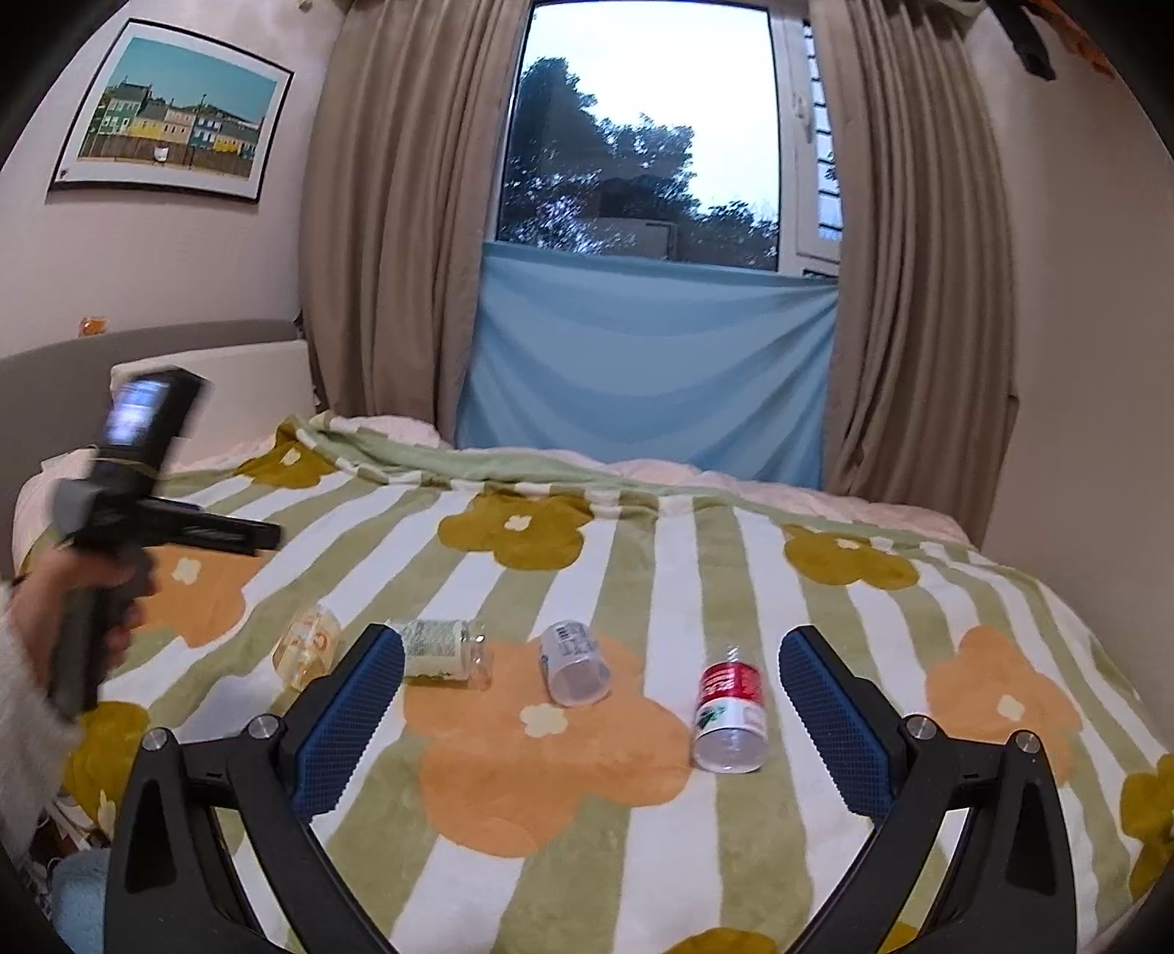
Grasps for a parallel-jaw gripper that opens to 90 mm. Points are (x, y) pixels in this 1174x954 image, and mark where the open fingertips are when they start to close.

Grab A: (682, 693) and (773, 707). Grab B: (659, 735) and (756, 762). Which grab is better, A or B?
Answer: A

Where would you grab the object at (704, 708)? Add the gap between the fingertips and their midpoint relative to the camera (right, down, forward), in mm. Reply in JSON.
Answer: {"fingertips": [[686, 702], [768, 709]], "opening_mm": 81, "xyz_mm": [130, 189, 375]}

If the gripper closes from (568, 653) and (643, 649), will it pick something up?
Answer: No

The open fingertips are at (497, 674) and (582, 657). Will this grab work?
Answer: No

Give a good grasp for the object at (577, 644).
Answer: [[528, 674], [608, 652]]

